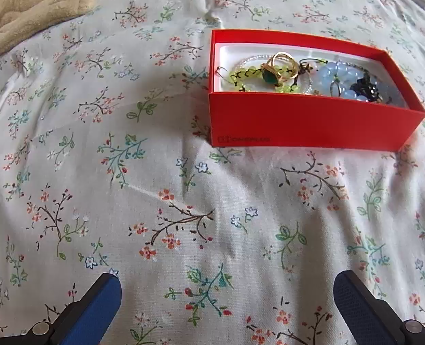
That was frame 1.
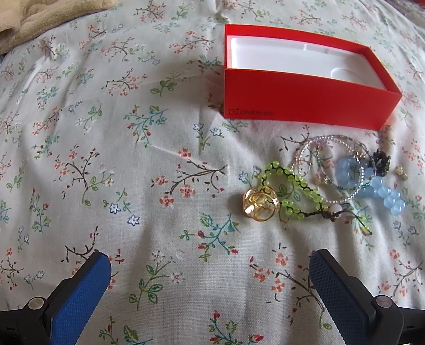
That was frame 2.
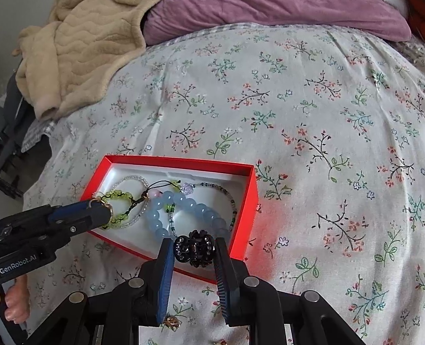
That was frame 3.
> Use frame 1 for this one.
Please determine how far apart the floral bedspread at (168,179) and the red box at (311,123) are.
Approximately 114 mm.
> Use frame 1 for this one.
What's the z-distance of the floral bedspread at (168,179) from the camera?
The camera is 184 mm from the floral bedspread at (168,179).
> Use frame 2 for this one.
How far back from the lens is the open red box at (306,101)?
About 192 mm from the camera.
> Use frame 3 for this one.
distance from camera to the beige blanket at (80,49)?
About 506 mm from the camera.
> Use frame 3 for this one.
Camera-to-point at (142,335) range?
139 mm from the camera.
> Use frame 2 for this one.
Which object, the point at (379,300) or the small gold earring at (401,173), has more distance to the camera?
The small gold earring at (401,173) is farther.
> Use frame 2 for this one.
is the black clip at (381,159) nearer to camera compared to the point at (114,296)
no
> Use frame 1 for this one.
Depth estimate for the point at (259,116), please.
Roughly 171 mm.
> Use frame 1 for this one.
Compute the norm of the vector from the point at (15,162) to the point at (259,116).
About 275 mm.
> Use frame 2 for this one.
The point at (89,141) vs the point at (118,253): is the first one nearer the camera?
no
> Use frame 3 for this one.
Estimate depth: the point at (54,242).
100 mm.
